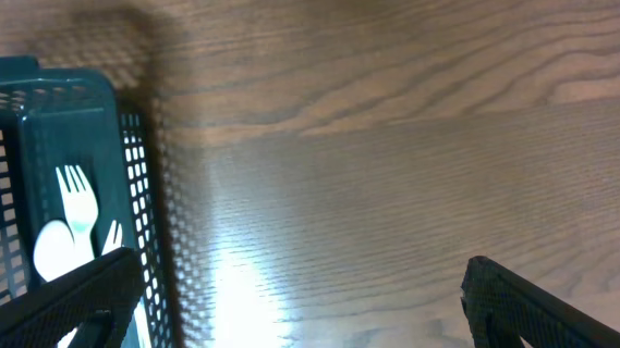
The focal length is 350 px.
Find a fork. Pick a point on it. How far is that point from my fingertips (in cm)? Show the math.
Where the fingertips would meet: pixel (299, 280), depth ≈ 9.5 cm
Fork: pixel (81, 210), depth ≈ 28.3 cm
Ahead = object depth - fingertip depth = 28.3 - 9.5 = 18.8 cm
Right of the fingertips ≈ -17.6 cm
Down from the fingertips ≈ 1.3 cm
Total distance = sqrt(ahead^2 + right^2 + down^2) = sqrt(18.8^2 + (-17.6)^2 + 1.3^2) = 25.8 cm
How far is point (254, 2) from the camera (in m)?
0.291
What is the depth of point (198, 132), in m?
0.296
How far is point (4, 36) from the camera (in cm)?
28.2
